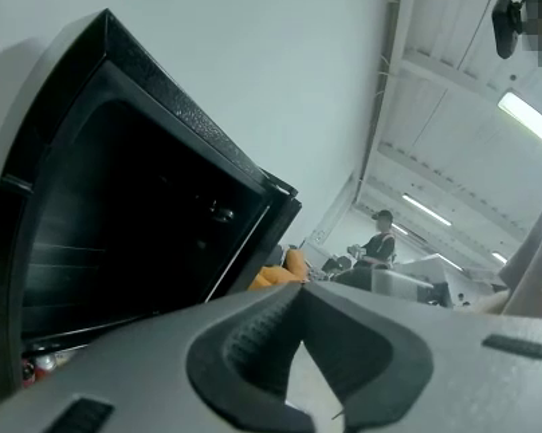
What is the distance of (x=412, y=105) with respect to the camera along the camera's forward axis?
1.724m

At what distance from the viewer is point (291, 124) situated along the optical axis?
0.995 metres

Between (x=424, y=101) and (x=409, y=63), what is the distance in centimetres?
61.4

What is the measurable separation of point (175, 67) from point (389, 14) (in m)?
1.733

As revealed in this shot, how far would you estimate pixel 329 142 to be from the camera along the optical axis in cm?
159.3

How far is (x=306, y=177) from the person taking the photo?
1.652 meters

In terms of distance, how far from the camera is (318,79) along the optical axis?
91.4cm

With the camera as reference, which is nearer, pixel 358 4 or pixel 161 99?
pixel 161 99

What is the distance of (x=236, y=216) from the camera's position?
0.393 meters

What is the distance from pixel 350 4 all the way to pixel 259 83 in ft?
2.431

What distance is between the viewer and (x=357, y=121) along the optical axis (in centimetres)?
184.8

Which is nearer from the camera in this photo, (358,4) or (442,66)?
(358,4)

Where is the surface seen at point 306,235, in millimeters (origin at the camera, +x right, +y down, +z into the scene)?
(533, 293, 3051)

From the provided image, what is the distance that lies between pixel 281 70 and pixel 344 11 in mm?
537

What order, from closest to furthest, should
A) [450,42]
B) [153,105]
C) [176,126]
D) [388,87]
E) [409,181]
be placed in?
[153,105] < [176,126] < [450,42] < [388,87] < [409,181]

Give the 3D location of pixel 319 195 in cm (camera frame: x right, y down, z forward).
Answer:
(57.7, -25.0, 233.6)

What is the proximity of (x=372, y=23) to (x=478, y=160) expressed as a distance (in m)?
2.099

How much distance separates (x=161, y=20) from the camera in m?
0.308

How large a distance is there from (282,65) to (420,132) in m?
2.329

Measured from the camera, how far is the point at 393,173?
3.268 metres

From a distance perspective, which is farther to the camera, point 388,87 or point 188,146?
point 388,87

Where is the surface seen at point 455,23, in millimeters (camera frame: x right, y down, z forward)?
(1305, -1382, 689)

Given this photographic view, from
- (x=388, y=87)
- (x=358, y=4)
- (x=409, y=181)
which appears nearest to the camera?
(x=358, y=4)
